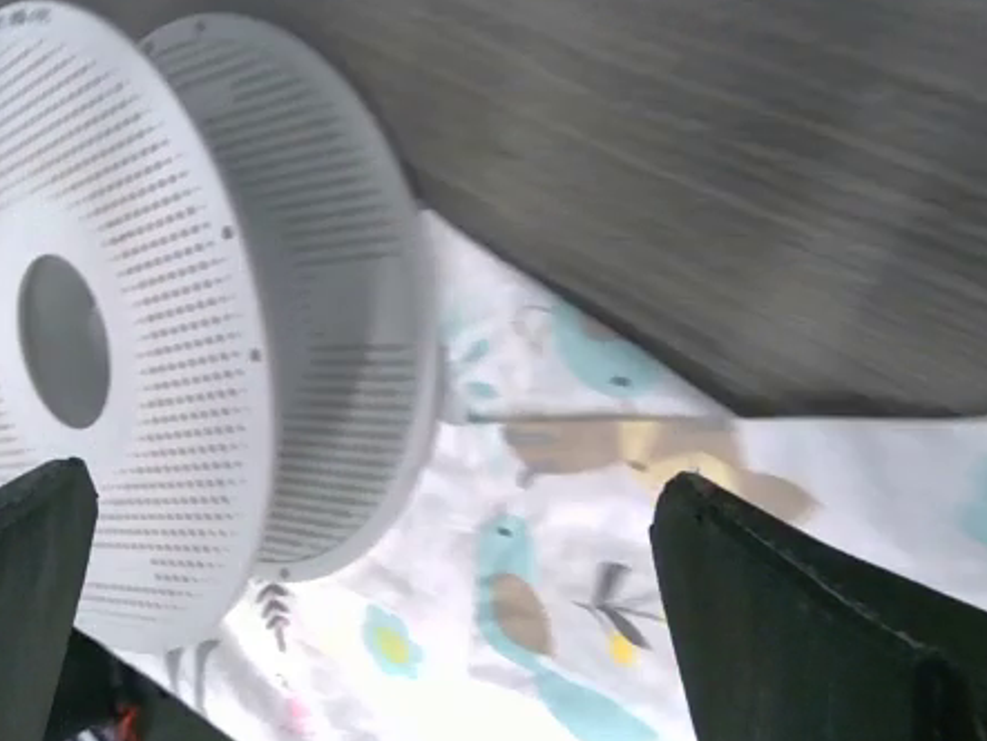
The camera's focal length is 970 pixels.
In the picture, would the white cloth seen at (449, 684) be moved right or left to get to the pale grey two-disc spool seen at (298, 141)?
left
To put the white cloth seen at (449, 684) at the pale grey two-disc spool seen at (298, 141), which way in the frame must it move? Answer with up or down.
up
